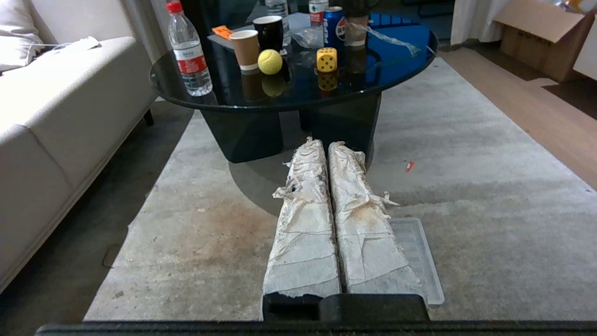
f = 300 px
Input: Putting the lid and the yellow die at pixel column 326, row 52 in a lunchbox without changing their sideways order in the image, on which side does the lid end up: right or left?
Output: right
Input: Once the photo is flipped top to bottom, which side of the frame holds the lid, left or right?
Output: right
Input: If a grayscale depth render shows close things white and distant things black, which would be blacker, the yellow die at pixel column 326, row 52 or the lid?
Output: the lid
